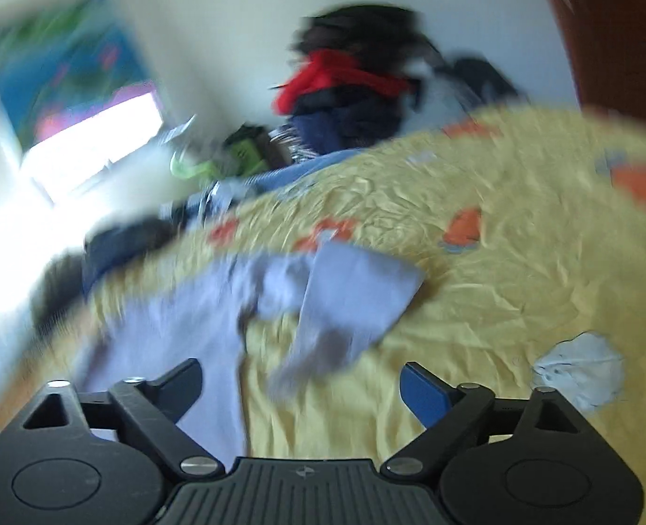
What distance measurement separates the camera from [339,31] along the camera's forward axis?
144.9cm

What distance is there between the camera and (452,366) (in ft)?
0.723

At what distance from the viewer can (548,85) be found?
1.505m

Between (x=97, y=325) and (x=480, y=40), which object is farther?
(x=480, y=40)

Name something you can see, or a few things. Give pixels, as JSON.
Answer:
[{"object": "brown door", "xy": [615, 27]}]

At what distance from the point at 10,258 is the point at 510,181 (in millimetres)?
2272

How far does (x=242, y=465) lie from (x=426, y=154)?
0.623 m

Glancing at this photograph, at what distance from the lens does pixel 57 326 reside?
0.832 meters

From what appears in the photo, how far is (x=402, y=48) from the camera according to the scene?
4.928ft

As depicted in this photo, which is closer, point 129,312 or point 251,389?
point 251,389

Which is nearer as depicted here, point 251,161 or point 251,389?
point 251,389

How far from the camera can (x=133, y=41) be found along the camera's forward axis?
2.024 m

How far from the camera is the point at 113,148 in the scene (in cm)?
198.8

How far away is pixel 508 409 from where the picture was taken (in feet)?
0.247

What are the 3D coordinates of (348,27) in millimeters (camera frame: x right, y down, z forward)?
(141, -1151, 1434)

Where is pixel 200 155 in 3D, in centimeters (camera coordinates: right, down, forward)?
(-78.4, -70.3, 210.3)

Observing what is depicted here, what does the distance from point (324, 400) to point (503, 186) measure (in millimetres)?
331

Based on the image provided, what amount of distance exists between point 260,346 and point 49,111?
234.8 centimetres
